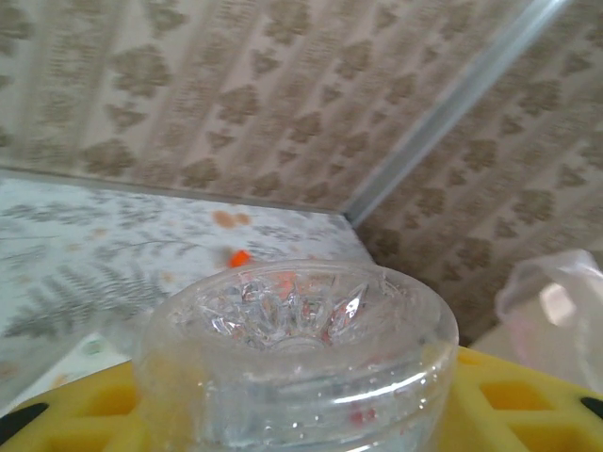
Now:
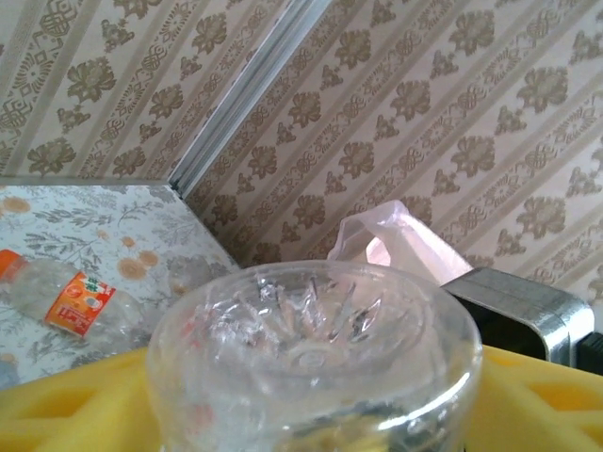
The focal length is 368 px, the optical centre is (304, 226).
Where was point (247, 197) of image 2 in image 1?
[411, 233]
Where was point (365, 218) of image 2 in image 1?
[544, 264]
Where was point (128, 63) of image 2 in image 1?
[333, 115]
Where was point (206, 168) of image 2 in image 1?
[375, 203]
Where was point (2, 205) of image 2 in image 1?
[235, 218]
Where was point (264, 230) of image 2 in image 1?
[424, 266]
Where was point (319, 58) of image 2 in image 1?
[500, 108]
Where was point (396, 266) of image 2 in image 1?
[579, 313]
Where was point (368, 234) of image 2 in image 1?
[545, 280]
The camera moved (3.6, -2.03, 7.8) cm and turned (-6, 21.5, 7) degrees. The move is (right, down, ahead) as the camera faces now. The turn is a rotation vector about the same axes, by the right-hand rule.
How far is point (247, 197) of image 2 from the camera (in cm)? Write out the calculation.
Same point in image 1: (411, 233)
Lens distortion: small
With the camera's turn undone = (411, 233) rotated by (6, -21.5, -7) degrees = (268, 190)
Parallax in x = 268 - 247 = 21 px
Pixels from centre = 268 - 304 = -36 px
Depth = (focal length * move right - pixels from centre * move ahead) / parallax = (368 * 3.6 - (-36) * 7.8) / 21 = (1324.8 - (-280.8)) / 21 = 1605.6 / 21 = 76.5 cm
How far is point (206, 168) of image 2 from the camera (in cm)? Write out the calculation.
Same point in image 1: (375, 203)
Lens distortion: small
With the camera's turn undone = (375, 203) rotated by (6, -21.5, -7) degrees = (230, 163)
Parallax in x = 230 - 206 = 24 px
Pixels from centre = 230 - 304 = -74 px
Depth = (focal length * move right - pixels from centre * move ahead) / parallax = (368 * 3.6 - (-74) * 7.8) / 24 = (1324.8 - (-577.2)) / 24 = 1902 / 24 = 79.2 cm
